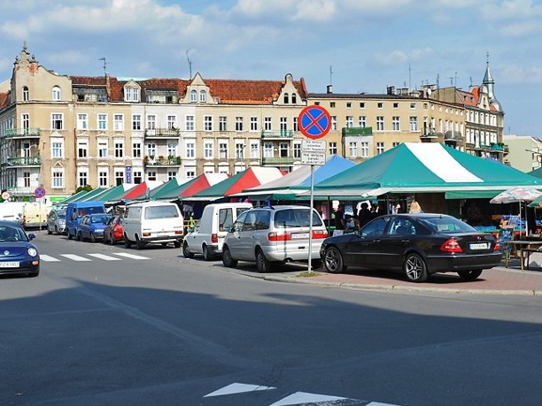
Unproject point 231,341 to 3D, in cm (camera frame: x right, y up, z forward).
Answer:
(-50, -176, 1019)

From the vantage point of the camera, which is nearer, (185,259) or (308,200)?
(185,259)

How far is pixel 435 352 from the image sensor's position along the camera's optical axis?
29.6 feet

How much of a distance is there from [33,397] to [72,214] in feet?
150

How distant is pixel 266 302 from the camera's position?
573 inches

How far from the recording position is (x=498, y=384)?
7.37m

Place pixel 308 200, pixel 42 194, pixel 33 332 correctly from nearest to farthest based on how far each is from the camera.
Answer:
pixel 33 332
pixel 308 200
pixel 42 194

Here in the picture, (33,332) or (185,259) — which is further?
(185,259)

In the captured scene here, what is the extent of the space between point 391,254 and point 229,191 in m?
20.4

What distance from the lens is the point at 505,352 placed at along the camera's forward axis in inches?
352

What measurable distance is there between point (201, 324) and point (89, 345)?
2.08 meters

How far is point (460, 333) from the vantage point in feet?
34.2

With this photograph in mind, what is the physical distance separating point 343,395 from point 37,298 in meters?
10.2

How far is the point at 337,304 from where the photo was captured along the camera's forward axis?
13968 millimetres

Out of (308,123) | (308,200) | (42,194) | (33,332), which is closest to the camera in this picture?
(33,332)

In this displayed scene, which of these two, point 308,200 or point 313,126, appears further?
point 308,200

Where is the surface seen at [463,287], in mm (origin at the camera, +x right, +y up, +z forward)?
(3882, -1714, 16094)

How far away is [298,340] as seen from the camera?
10.1 metres

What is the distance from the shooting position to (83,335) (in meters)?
11.0

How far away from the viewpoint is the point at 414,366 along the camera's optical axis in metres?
8.28

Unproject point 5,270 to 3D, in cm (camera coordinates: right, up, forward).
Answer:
(-646, -164, 1989)

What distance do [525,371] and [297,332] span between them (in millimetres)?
3667

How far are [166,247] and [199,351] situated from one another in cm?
2670
